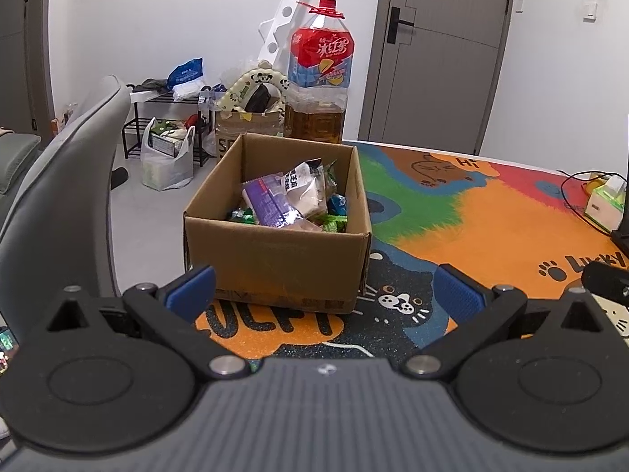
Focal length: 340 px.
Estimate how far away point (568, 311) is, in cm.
7.2
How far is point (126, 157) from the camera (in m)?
2.026
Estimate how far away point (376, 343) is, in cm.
28.1
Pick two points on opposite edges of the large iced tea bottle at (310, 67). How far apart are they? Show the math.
Real span ≈ 10.9 cm
Edge pixels: (288, 65), (350, 73)
Span in pixels = sqrt((350 - 288)^2 + (73 - 65)^2) = 63 px
